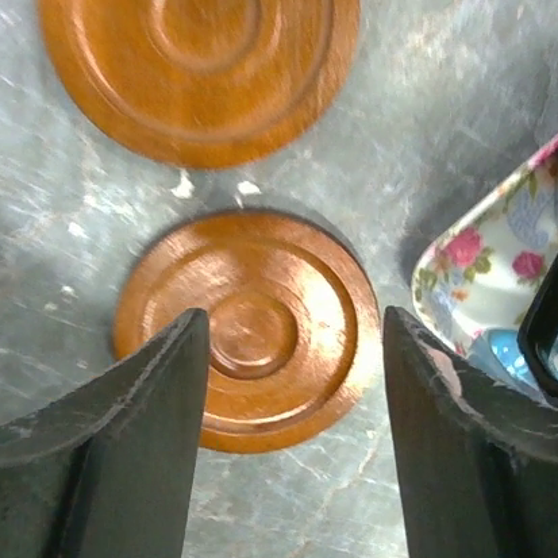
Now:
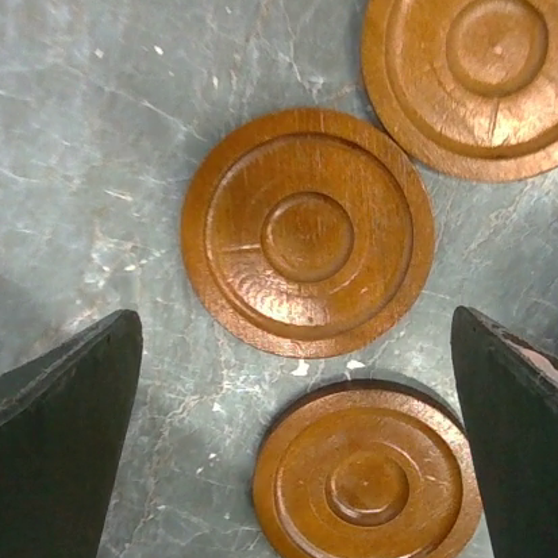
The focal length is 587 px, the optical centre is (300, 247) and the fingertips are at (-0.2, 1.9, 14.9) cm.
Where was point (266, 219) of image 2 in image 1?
out of view
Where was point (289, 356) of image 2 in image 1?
[169, 166]
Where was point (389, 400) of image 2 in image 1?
[284, 233]
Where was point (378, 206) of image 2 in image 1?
out of view
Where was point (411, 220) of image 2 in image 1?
[332, 5]
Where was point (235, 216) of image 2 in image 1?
out of view
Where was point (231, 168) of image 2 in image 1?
out of view
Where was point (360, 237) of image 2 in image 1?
[268, 20]
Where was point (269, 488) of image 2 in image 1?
[134, 331]
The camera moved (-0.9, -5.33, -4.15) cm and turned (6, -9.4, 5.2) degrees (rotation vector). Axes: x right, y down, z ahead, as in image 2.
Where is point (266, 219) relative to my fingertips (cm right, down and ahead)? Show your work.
Same point in image 1: out of view, so can't triangulate
Estimated depth ~ 25.2 cm
Right of the camera = (x - centre x) * depth / focal length = (266 - 300) * 25.2 / 587 = -1.5 cm
Down from the camera = (y - centre y) * depth / focal length = (219 - 247) * 25.2 / 587 = -1.2 cm
From the fingertips = (right, down, depth) - fingertips = (-1.5, -1.2, 25.2) - (-0.2, 1.9, 14.9) = (-1.3, -3.1, 10.3) cm
Is that point where the fingertips would close? no
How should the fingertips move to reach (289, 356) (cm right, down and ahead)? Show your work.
Same point in image 1: (169, 166)
Lens distortion: small
Without the rotation = (169, 166) rotated by (-6, 9.4, -5.2) degrees = (264, 237)
Parallax in y = 237 - 356 = -119 px
Pixels from centre = 237 - 247 = -10 px
Depth = (focal length * move down - pixels from centre * move ahead) / parallax = (587 * (-5.33) - (-10) * (-4.15)) / (-119) = (-3128.71 - 41.5) / (-119) = -3170.21 / (-119) = 26.6 cm
Right of the camera = (x - centre x) * depth / focal length = (289 - 300) * 26.6 / 587 = -0.5 cm
Down from the camera = (y - centre y) * depth / focal length = (356 - 247) * 26.6 / 587 = 4.9 cm
From the fingertips = (right, down, depth) - fingertips = (-0.5, 4.9, 26.6) - (-0.2, 1.9, 14.9) = (-0.3, 3.0, 11.7) cm
Is that point where the fingertips would close? no
